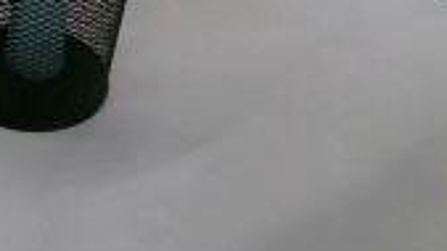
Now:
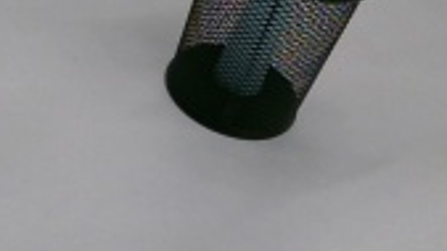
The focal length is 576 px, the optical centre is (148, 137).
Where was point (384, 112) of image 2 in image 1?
[221, 80]
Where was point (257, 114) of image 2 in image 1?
[49, 102]
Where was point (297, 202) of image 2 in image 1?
[100, 199]
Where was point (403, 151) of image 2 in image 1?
[238, 123]
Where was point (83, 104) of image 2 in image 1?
out of view
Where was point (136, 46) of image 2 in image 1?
out of view
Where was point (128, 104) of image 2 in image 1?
out of view
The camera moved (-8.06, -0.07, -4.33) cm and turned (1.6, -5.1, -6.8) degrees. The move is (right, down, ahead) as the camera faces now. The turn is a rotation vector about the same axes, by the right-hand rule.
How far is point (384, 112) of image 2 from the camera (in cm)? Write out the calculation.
In image 1: (221, 80)
Lens distortion: small
Corrected for the turn = (221, 80) rotated by (-1.6, 5.1, 6.8) degrees = (279, 108)
Parallax in x = 279 - 384 = -105 px
Pixels from centre = 279 - 148 = 131 px
Depth = (focal length * move right - pixels from centre * move ahead) / parallax = (576 * (-8.06) - 131 * (-4.33)) / (-105) = (-4642.56 - (-567.23)) / (-105) = -4075.33 / (-105) = 38.8 cm
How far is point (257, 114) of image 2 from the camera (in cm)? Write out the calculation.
In image 1: (49, 102)
Lens distortion: small
Corrected for the turn = (49, 102) rotated by (-1.6, 5.1, 6.8) degrees = (105, 110)
Parallax in x = 105 - 257 = -152 px
Pixels from centre = 105 - 148 = -43 px
Depth = (focal length * move right - pixels from centre * move ahead) / parallax = (576 * (-8.06) - (-43) * (-4.33)) / (-152) = (-4642.56 - 186.19) / (-152) = -4828.75 / (-152) = 31.8 cm
